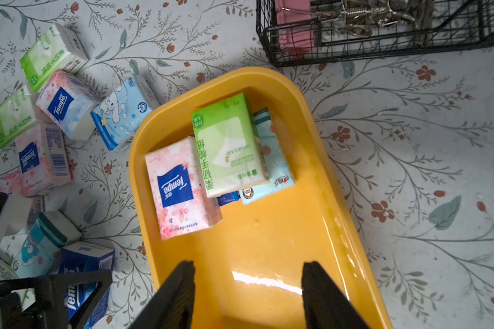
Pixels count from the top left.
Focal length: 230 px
depth of the floral cloth @ column 451, row 135 - 20.7 cm
TCP centering move for the floral cloth @ column 451, row 135 - 18.4 cm to the right / 0.2 cm up
jaw tip to the pale blue packet @ column 123, row 110 distance - 24.0 cm
